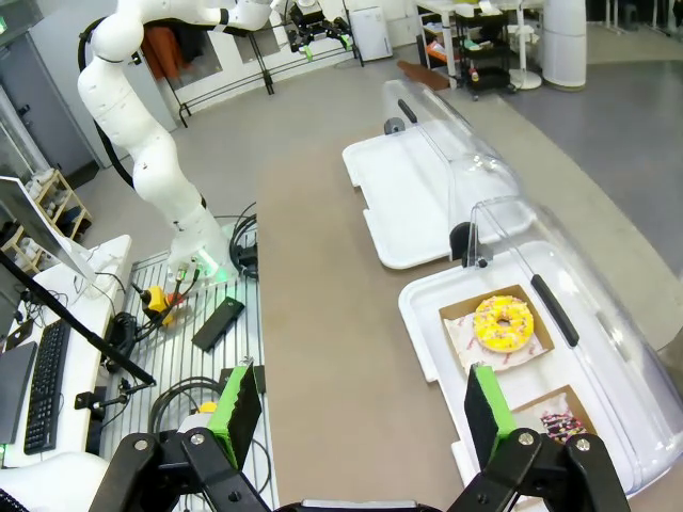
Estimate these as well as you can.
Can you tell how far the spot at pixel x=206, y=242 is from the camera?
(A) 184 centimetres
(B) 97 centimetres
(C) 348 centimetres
B
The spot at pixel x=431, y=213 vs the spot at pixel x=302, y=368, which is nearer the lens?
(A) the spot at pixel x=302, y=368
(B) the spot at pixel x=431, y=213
A
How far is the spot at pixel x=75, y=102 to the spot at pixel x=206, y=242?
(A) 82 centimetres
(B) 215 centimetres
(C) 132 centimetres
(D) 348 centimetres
D
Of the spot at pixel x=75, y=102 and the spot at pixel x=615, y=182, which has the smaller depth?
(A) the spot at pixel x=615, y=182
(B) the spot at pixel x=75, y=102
A
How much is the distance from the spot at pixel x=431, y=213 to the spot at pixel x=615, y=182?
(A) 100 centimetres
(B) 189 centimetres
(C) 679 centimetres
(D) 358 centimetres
B
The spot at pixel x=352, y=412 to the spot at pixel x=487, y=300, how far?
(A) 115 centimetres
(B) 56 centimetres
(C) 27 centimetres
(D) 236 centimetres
C
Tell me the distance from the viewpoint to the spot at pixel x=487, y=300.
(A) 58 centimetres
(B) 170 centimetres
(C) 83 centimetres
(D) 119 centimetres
A
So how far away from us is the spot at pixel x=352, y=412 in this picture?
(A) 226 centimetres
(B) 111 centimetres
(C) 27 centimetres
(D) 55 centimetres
D
